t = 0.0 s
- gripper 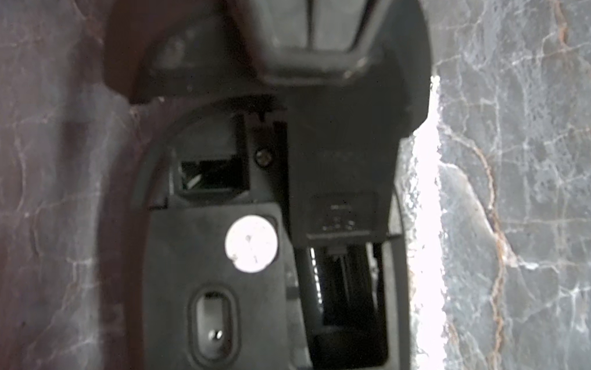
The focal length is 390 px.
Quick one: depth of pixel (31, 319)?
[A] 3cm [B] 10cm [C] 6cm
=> B
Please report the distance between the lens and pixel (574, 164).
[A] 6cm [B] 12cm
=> B
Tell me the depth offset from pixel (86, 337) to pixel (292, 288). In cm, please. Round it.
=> -2cm
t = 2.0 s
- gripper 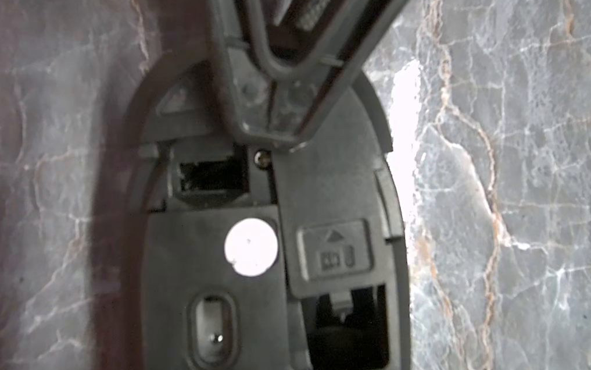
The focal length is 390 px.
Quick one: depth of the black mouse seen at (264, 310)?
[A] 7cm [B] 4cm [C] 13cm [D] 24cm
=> A
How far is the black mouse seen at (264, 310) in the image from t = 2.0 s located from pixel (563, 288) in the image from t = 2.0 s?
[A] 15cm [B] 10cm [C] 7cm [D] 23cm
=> B
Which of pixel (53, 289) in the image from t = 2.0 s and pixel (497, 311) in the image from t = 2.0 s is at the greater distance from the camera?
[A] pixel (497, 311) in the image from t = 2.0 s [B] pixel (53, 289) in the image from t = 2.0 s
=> A
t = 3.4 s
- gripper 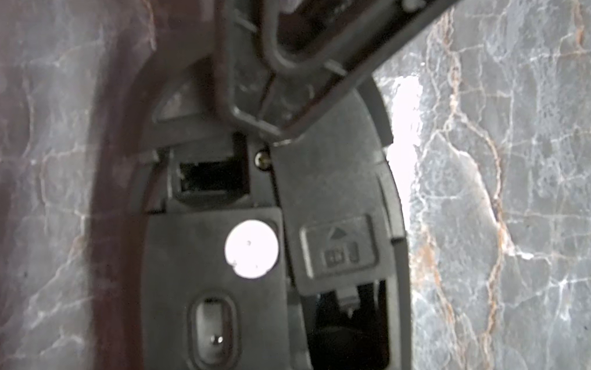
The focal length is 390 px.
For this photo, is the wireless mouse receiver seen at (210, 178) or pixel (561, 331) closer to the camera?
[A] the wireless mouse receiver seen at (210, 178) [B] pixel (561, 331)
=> A
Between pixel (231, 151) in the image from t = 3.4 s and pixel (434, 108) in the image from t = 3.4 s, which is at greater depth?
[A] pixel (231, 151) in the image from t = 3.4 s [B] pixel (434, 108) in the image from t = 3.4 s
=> B
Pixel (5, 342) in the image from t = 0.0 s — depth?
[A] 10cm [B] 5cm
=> A
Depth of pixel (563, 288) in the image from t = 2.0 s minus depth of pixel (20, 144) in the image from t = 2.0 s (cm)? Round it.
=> 3cm
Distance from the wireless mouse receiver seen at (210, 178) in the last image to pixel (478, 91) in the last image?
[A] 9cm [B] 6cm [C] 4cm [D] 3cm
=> A
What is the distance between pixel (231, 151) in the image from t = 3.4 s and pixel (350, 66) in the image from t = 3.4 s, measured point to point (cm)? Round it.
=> 3cm
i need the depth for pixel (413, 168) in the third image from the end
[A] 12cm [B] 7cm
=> A
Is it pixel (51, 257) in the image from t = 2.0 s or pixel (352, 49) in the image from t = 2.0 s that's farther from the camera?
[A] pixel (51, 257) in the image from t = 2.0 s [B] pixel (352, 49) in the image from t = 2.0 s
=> A
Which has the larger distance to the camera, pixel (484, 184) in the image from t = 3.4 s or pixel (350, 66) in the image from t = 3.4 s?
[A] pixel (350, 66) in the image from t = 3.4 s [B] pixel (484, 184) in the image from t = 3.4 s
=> B
